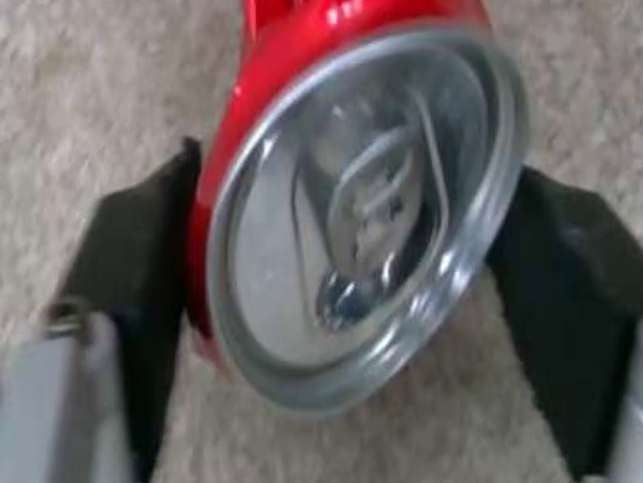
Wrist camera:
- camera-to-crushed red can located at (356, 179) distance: 4.0 inches
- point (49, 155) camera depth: 5.3 inches
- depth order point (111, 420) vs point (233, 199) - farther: point (233, 199)
